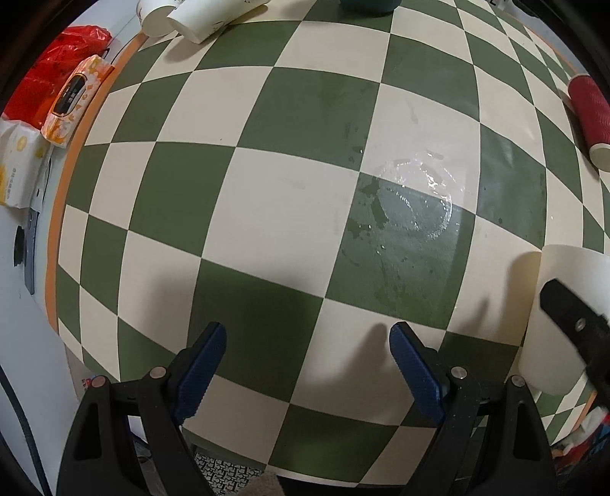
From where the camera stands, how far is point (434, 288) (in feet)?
0.392

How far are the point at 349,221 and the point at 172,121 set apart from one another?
6.18 inches

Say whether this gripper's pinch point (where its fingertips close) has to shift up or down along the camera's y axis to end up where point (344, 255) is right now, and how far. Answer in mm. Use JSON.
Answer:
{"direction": "up", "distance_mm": 37}

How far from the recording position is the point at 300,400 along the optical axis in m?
0.129

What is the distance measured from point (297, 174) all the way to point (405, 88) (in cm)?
10.1

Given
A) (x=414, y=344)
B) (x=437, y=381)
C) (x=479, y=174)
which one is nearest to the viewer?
(x=437, y=381)

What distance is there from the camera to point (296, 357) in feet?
0.422

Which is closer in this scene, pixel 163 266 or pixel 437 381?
pixel 437 381

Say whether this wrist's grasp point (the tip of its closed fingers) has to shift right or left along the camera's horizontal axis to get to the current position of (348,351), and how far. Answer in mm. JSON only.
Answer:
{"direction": "right", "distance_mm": 24}

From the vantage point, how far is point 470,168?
0.378 ft

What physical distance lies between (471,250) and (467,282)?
0.063ft

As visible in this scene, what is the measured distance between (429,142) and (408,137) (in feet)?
0.045

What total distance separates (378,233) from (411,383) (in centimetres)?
7.8

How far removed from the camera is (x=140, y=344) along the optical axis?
142 millimetres

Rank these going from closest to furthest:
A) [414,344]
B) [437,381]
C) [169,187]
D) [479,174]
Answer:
[437,381]
[414,344]
[479,174]
[169,187]

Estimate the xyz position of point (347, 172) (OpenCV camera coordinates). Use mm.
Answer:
(23, -49, 125)

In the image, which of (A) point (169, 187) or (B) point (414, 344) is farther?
(A) point (169, 187)

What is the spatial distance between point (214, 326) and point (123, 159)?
17.2 cm

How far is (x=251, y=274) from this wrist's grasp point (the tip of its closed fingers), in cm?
4.1

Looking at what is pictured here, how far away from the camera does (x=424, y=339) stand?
12.0 cm

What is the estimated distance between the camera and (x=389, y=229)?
0.401 ft

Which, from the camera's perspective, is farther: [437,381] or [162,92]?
[162,92]

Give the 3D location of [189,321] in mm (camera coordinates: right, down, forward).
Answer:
(-77, 41, 136)

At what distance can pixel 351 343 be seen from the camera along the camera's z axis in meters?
0.125

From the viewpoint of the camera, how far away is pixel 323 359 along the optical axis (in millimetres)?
127

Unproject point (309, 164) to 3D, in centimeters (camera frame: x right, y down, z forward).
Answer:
(0.1, -5.4, 12.7)

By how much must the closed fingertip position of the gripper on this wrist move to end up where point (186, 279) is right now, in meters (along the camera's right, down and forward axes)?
(-0.077, -0.022, 0.006)
